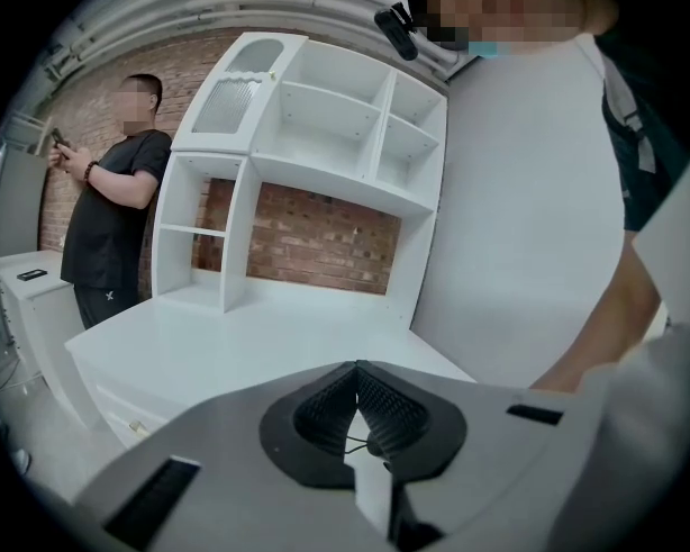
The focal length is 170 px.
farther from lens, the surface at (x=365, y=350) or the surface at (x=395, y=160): surface at (x=395, y=160)
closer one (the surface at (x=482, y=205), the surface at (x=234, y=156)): surface at (x=234, y=156)
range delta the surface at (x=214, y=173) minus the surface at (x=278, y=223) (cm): -24
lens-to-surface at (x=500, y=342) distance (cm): 54
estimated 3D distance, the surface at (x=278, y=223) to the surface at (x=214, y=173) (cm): 35
